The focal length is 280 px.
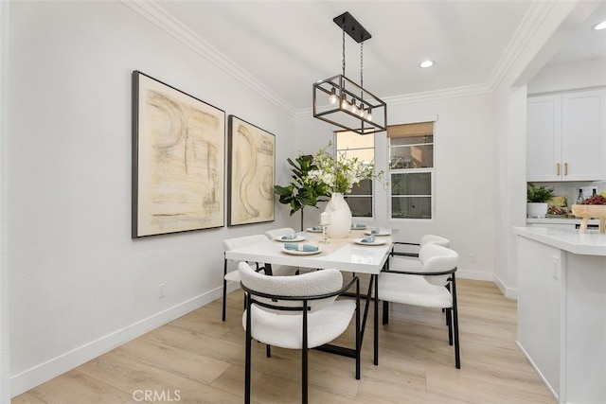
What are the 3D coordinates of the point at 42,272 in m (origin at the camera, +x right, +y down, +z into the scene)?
(-1.62, 0.44, 1.72)

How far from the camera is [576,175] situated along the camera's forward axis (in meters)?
3.46

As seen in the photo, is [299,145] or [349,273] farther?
[299,145]

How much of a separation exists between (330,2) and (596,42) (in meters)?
3.05

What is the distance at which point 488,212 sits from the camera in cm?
399

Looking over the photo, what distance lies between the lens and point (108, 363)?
1933 millimetres

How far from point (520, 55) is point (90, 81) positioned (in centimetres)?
395

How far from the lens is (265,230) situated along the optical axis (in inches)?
168

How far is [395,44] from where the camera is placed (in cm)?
297

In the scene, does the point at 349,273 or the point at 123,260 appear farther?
the point at 349,273

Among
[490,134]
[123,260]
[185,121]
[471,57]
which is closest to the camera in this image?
[123,260]

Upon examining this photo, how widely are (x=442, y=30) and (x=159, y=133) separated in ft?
9.33

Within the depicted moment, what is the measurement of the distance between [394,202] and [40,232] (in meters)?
4.25

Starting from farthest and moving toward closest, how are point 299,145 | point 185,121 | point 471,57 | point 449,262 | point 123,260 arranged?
1. point 299,145
2. point 471,57
3. point 185,121
4. point 123,260
5. point 449,262

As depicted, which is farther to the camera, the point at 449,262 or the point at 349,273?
the point at 349,273

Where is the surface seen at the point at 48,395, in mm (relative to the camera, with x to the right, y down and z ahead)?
(-1483, 1132, 1624)

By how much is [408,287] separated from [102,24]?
3027 millimetres

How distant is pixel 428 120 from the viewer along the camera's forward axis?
4.27 metres

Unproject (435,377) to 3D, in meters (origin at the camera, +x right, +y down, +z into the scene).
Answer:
(0.85, 1.13, 1.79)

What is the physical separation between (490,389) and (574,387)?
398mm

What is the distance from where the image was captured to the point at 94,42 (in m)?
2.00

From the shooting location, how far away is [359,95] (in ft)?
14.1

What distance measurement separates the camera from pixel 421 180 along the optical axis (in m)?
4.44
